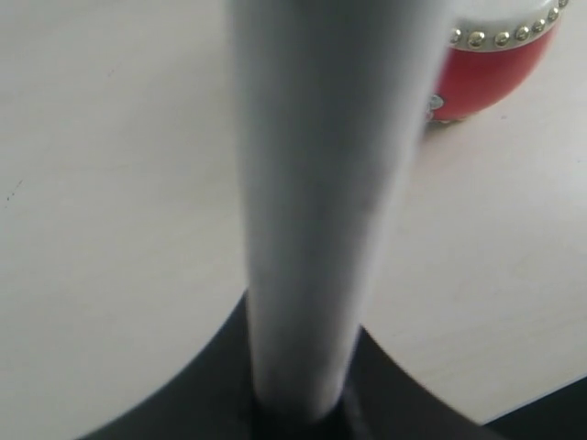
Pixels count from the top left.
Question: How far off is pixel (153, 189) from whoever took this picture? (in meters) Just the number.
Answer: 0.35

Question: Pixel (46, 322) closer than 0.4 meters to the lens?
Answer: Yes.

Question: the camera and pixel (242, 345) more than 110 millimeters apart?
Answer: No.

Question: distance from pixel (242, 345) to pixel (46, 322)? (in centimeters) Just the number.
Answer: 29

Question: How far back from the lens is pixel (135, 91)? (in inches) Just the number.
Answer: 15

